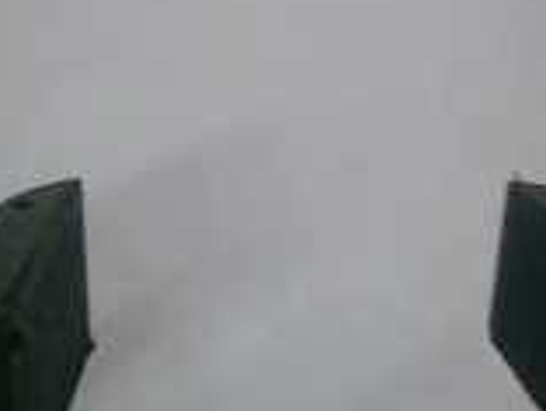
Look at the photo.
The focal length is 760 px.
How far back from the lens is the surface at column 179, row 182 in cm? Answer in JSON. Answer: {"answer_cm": 16.1}
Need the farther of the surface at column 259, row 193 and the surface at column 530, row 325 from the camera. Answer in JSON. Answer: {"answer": "surface at column 259, row 193"}
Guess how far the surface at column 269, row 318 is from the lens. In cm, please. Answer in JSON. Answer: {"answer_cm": 15.6}
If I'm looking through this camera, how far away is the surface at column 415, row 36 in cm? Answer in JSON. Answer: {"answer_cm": 20.9}
